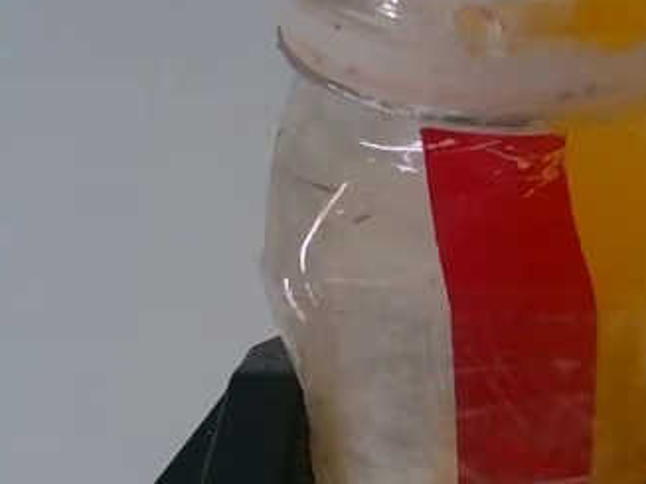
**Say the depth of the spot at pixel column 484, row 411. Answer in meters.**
0.062 m, roughly.

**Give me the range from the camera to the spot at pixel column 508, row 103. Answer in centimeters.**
Close to 6.3 cm.

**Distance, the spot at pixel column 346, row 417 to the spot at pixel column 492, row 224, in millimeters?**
It comes to 21 mm.

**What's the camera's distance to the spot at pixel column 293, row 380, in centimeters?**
Roughly 7.4 cm.

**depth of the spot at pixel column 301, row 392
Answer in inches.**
2.9 in.

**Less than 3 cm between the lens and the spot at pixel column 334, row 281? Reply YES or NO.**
NO

